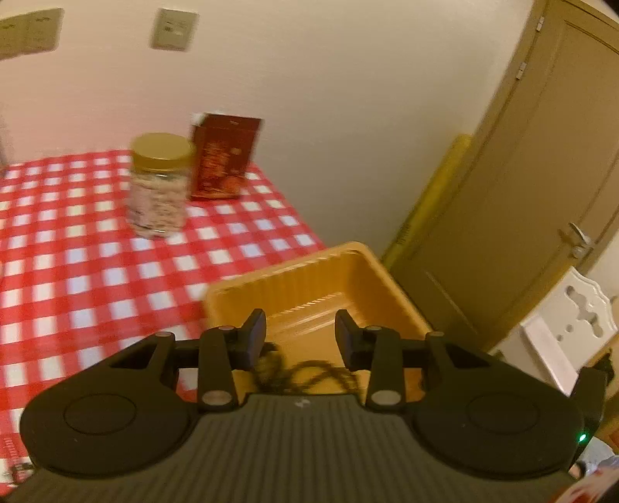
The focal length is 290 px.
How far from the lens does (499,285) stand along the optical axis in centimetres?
124.6

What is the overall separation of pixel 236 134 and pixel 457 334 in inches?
64.13

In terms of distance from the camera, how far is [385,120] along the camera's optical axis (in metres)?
0.95

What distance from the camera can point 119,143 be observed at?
53.3 centimetres

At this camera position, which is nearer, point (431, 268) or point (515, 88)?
point (515, 88)

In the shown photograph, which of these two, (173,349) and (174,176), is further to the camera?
(174,176)

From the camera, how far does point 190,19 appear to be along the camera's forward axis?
0.42m

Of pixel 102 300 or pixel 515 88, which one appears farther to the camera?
pixel 515 88

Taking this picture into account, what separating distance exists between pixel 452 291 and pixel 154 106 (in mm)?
1642

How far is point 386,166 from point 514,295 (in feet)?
3.08

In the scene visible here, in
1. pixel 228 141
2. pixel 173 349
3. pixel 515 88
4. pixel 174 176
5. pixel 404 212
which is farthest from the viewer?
pixel 404 212

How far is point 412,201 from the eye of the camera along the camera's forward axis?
4.960ft

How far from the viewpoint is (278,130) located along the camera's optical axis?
0.76 meters

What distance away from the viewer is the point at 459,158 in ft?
4.35

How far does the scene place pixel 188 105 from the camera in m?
0.57

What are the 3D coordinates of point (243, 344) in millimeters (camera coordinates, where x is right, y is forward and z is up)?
(-20, 96, -35)

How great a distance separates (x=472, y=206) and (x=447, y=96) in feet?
1.98

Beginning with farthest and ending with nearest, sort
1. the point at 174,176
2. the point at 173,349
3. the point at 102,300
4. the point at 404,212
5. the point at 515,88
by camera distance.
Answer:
the point at 404,212 > the point at 515,88 > the point at 174,176 > the point at 102,300 > the point at 173,349

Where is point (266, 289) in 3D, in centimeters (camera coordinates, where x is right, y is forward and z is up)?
(-4.2, 33.7, -5.2)

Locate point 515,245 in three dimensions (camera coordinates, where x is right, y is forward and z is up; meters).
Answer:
(1.063, 1.146, -0.003)

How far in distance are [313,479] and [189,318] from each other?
324mm

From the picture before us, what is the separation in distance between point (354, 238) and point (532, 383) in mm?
1396

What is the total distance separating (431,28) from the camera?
0.71 meters
